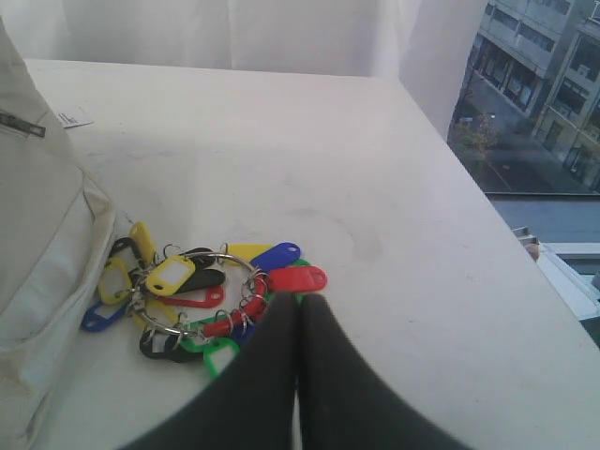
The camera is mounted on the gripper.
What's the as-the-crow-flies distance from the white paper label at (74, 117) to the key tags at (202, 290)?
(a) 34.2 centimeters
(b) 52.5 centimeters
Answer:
a
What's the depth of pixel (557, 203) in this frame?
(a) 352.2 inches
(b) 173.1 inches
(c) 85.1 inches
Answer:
c
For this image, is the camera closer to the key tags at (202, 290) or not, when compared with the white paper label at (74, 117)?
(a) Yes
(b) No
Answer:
a
